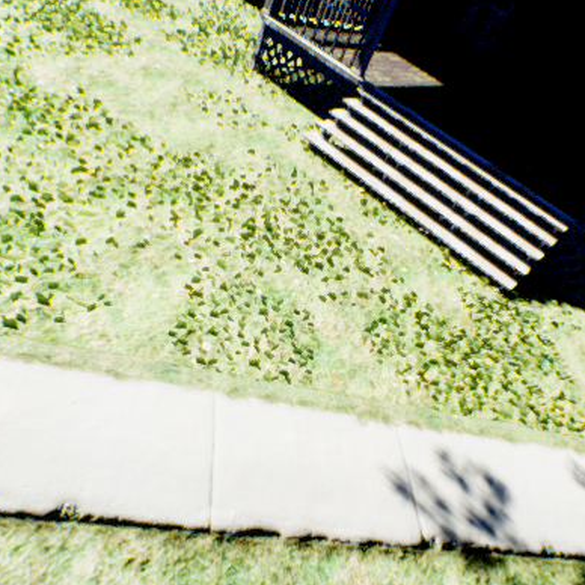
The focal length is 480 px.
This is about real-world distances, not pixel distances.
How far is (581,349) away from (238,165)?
5916mm

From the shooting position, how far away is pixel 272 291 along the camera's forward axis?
5.57 meters

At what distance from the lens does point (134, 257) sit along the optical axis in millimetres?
5141

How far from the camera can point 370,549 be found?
355cm

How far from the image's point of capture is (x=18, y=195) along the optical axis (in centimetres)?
511

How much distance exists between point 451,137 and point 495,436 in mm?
5924

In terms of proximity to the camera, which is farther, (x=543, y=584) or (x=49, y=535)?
(x=543, y=584)

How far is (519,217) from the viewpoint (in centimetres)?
809

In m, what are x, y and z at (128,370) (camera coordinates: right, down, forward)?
(-1.35, 0.65, 3.97)

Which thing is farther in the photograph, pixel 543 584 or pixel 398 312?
pixel 398 312

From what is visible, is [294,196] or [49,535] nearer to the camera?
[49,535]

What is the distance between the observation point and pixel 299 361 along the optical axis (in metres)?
4.90

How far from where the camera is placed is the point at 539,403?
5849mm

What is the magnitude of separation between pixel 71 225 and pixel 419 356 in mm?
4100

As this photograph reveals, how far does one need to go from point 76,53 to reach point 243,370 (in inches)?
265

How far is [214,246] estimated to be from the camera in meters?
5.81

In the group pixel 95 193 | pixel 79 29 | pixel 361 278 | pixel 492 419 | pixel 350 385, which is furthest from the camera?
pixel 79 29

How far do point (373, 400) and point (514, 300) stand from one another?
157 inches

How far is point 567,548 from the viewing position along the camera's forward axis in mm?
4234

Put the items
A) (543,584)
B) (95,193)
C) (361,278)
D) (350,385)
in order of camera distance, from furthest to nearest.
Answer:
(361,278) > (95,193) > (350,385) > (543,584)

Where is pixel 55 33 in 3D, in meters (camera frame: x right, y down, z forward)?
(-4.06, -4.39, 8.60)

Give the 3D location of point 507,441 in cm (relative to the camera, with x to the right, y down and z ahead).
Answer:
(228, 158, 500)

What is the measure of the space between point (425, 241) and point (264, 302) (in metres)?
3.76
